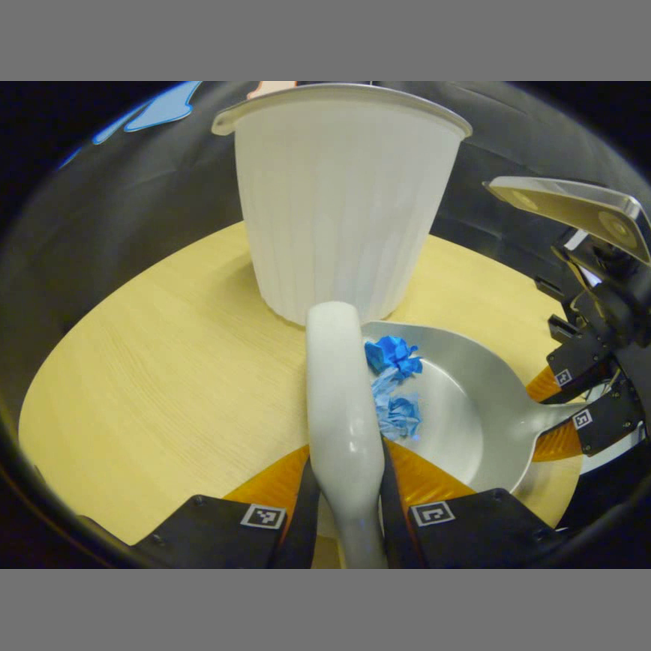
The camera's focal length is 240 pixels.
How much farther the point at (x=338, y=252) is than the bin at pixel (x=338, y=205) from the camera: 35 mm.
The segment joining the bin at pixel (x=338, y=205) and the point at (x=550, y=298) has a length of 606 mm.
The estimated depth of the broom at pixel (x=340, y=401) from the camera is 117 mm.
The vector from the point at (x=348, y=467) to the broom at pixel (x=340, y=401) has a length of 39 mm.
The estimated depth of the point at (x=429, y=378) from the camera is 220 mm.
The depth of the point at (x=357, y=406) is 115 mm.
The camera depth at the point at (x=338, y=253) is 173 mm.
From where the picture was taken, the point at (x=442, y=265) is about 422 mm away.
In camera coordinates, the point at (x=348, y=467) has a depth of 94 mm.
